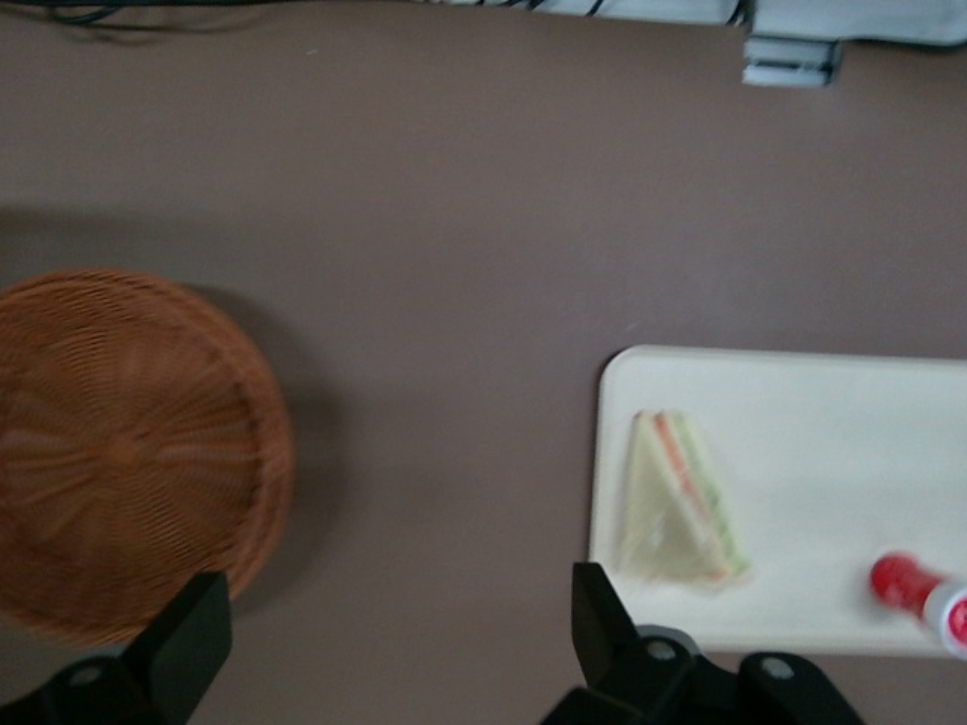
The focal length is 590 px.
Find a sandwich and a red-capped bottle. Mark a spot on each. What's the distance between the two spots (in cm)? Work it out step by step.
Sandwich: pixel (683, 503), depth ≈ 51.5 cm
Red-capped bottle: pixel (917, 594), depth ≈ 47.9 cm
Difference across the image ≈ 19.2 cm
Depth difference = 51.5 - 47.9 = 3.6 cm
Straight-line distance = √(difference across the image² + depth difference²) = √(19.2² + 3.6²) = 19.5 cm
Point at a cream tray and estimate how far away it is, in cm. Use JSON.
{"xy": [846, 438], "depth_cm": 52.1}
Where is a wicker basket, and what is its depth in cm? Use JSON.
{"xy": [129, 455], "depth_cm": 48.5}
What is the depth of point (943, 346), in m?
0.522
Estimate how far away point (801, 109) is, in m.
0.507
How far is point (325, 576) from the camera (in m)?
0.510
